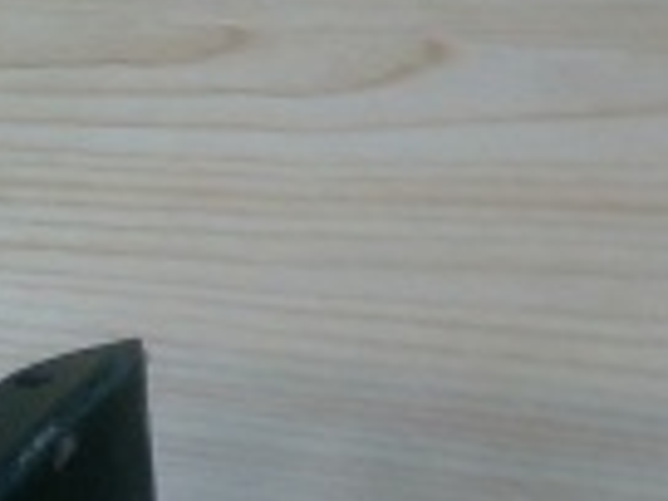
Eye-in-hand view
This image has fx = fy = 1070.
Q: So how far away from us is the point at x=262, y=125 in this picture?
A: 17.2 cm
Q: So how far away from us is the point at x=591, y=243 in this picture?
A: 15.0 cm
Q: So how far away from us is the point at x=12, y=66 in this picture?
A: 18.7 cm
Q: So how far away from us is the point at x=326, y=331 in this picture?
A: 14.5 cm
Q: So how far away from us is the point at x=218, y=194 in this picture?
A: 16.3 cm
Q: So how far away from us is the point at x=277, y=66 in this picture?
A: 18.0 cm
